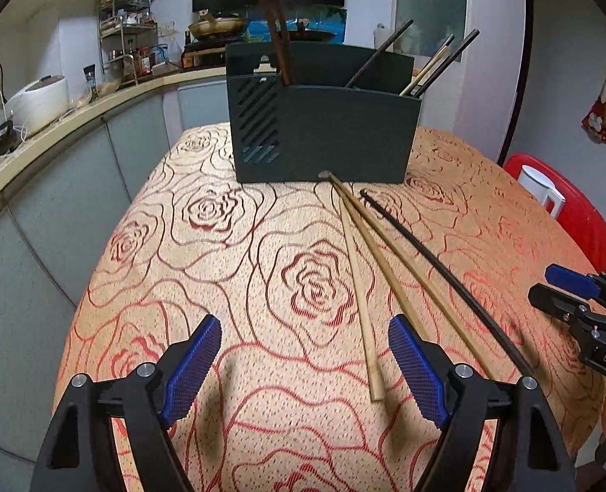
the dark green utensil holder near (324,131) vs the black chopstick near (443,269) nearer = black chopstick
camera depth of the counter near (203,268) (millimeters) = 193
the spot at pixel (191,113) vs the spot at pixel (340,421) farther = spot at pixel (191,113)
